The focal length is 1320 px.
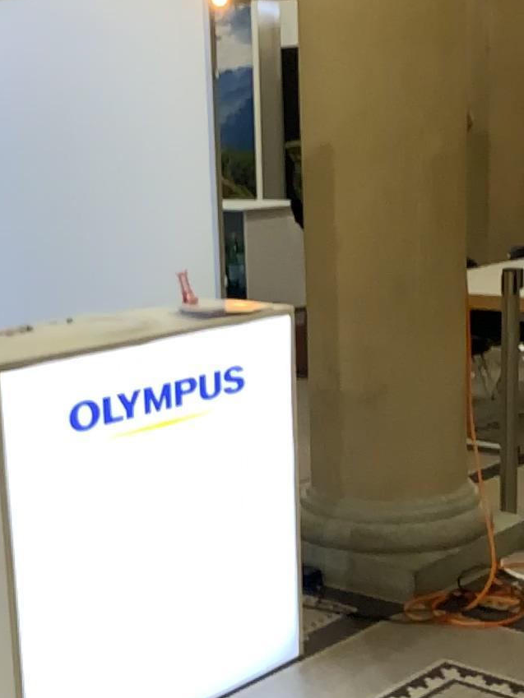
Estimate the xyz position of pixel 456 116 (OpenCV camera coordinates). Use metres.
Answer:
(0.62, -0.74, 4.27)

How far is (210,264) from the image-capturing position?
406 cm

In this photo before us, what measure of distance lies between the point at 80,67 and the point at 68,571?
6.08ft

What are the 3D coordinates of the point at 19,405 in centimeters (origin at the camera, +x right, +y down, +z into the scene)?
(-54, 13, 293)

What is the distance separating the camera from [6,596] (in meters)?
2.95

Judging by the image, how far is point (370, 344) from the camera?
14.1 ft

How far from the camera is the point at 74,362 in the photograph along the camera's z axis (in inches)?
120

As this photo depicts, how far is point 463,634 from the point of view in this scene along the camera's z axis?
3.93 meters

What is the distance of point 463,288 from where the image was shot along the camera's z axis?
437 cm

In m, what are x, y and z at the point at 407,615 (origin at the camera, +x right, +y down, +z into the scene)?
(0.46, 0.84, 4.11)

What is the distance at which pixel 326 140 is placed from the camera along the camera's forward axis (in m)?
4.19

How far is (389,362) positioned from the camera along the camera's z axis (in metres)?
4.31

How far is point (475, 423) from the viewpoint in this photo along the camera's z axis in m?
4.42
